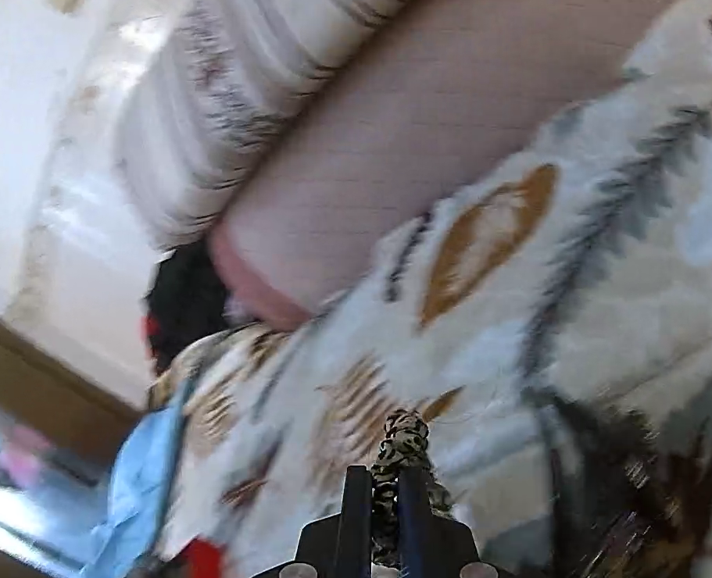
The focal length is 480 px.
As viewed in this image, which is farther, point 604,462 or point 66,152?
point 66,152

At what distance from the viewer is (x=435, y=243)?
17.24 inches

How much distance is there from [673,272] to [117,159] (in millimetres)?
751

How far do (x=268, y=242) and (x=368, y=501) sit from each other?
0.554 m

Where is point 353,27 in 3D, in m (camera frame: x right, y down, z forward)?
(-0.005, -0.255, 0.416)

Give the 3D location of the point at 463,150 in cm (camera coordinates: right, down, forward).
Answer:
(11.0, -14.8, 48.3)

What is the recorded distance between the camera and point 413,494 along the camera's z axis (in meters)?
0.099

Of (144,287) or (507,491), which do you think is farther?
(144,287)

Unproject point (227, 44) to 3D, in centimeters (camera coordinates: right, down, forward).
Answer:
(-15.2, -29.4, 50.4)

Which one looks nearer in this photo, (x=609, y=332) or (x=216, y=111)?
(x=609, y=332)

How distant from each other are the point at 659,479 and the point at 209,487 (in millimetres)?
517

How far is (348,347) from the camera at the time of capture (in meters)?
0.454

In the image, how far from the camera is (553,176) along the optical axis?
342mm

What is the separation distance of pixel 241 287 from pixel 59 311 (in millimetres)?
938

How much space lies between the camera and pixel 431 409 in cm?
29.2

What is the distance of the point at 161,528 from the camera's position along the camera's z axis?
1.915ft

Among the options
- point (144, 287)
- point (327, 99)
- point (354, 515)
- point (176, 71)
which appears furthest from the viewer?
point (144, 287)

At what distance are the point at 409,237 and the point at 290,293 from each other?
216 millimetres

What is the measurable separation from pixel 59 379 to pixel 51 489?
1.126 ft

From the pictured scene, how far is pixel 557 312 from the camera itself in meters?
0.255

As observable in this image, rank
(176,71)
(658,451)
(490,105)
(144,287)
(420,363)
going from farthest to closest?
(144,287)
(176,71)
(490,105)
(420,363)
(658,451)

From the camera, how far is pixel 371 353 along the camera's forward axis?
40.7 cm

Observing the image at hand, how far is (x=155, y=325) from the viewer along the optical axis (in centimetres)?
99.7
